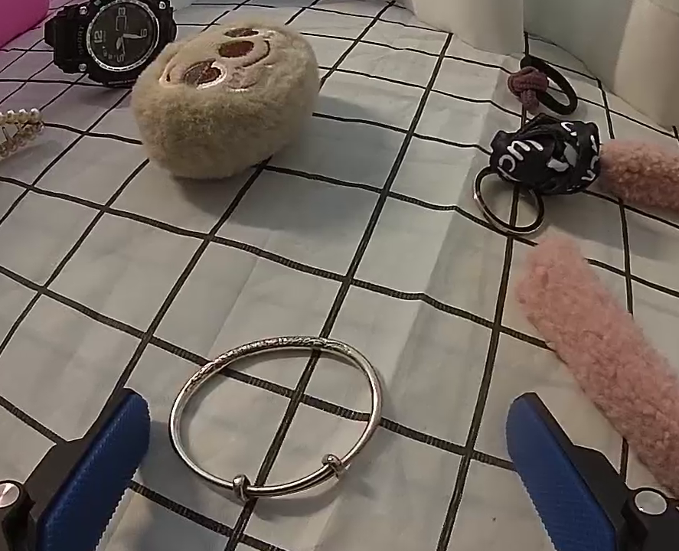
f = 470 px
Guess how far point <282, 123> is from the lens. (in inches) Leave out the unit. 5.9
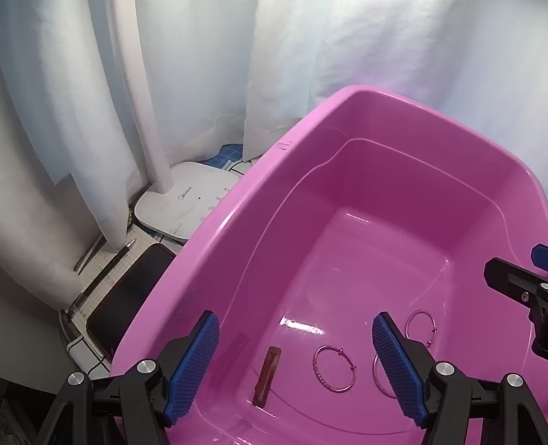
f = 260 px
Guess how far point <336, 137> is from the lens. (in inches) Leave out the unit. 9.8
